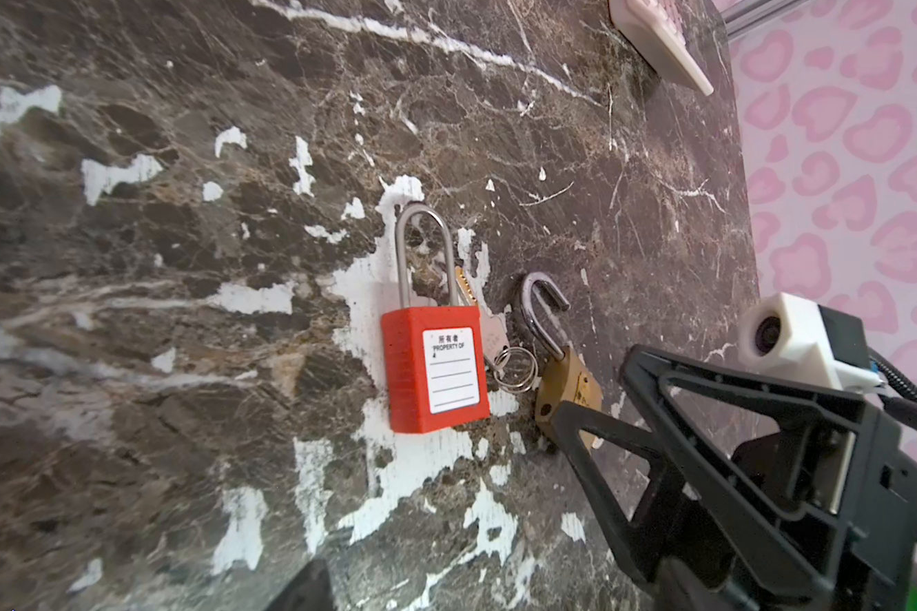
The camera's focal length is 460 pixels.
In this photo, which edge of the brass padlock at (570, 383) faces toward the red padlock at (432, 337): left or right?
left
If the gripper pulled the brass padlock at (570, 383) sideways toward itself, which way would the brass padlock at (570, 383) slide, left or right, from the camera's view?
left
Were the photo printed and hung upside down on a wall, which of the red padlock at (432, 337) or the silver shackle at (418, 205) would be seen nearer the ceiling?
the red padlock
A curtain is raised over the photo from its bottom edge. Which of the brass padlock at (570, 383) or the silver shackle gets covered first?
the brass padlock
